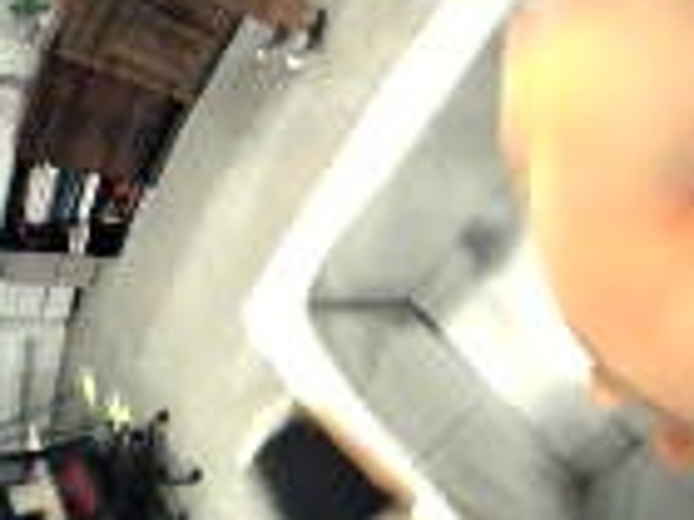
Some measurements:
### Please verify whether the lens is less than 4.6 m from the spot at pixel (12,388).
Yep

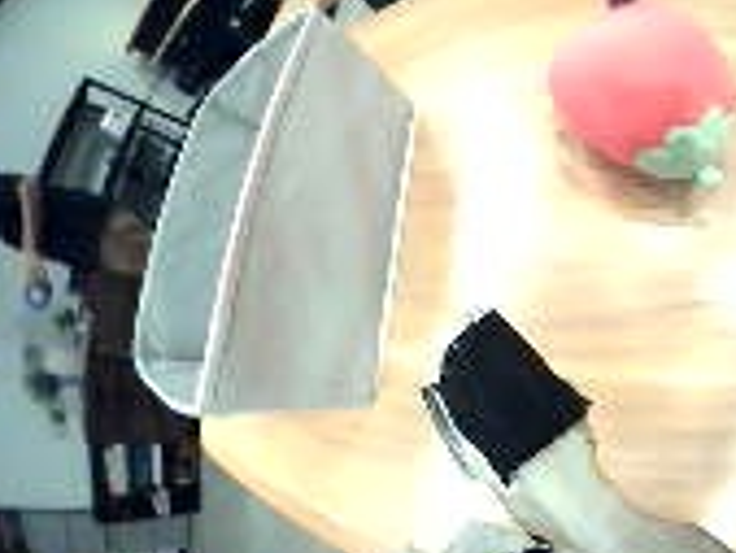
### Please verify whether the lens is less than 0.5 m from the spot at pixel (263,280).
Yep

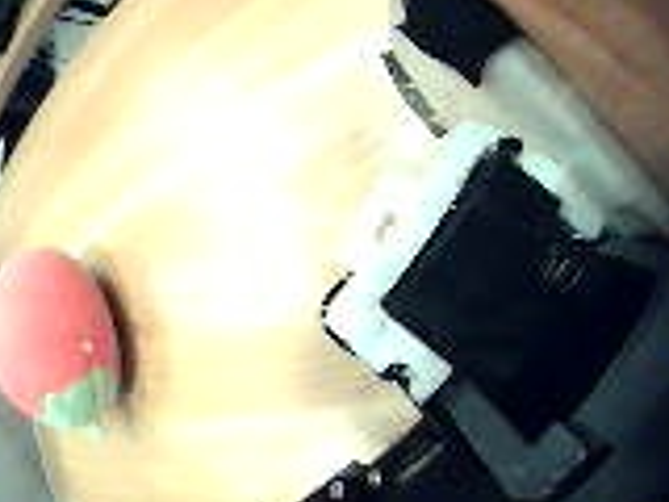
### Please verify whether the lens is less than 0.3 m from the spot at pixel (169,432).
Yep

